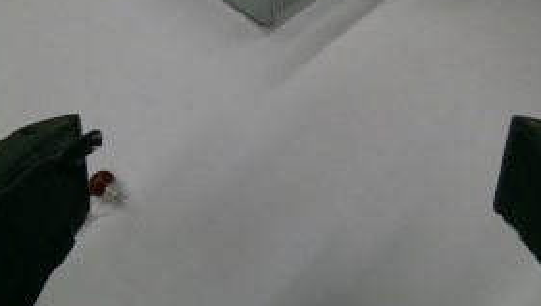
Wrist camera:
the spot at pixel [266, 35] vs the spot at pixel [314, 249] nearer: The spot at pixel [314, 249]
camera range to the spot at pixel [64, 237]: 3.2 inches
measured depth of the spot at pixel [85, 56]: 8.5 inches
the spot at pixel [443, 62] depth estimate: 7.8 inches
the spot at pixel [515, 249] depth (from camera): 6.2 inches
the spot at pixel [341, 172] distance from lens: 6.9 inches
